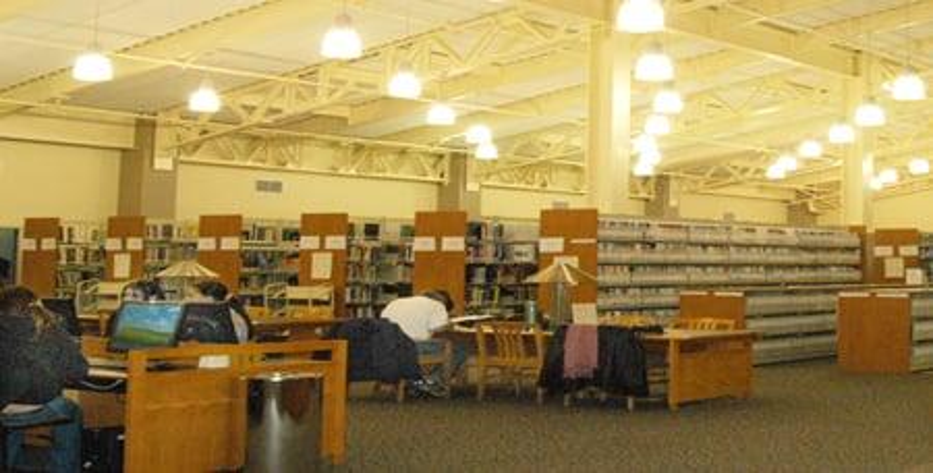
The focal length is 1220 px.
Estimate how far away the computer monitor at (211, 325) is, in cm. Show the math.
Opposite edges: (177, 336), (236, 336)
True span: about 33.0 cm
Span in pixels = 236 - 177 = 59 px
Depth = focal length * true span / span in pixels = 1220 * 33.0 / 59 = 682.4 cm
